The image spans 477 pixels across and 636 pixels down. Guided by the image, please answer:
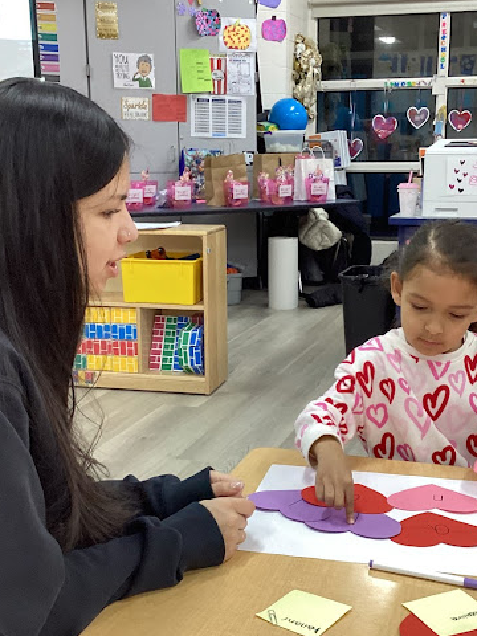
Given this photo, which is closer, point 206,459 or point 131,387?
point 206,459

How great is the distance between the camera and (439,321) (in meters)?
1.46

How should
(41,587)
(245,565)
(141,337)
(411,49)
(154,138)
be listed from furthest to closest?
1. (411,49)
2. (154,138)
3. (141,337)
4. (245,565)
5. (41,587)

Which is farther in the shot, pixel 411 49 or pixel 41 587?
pixel 411 49

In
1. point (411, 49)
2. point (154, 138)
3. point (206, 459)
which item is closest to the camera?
point (206, 459)

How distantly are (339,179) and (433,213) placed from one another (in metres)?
2.85

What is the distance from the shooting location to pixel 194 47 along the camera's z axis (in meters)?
5.46

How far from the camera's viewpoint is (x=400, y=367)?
1.53 m

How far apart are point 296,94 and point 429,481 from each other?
219 inches

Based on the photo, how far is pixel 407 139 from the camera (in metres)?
6.60

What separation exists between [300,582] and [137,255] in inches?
121

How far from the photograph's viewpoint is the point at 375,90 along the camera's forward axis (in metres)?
6.61

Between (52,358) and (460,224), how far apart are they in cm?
98

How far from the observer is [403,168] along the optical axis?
660 centimetres

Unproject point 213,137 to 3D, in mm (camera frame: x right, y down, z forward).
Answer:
(-165, -1227, 5608)

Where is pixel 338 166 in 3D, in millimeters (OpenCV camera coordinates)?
(781, -1181, 6397)

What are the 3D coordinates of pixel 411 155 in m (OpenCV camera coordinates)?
(1.40, -1.31, 6.61)

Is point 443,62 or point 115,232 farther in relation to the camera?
point 443,62

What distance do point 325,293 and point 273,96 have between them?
1595 millimetres

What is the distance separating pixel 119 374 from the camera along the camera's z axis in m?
3.87

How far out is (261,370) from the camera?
4154mm

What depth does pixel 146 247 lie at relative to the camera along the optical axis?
3.95 m

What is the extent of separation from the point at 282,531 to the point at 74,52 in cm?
477
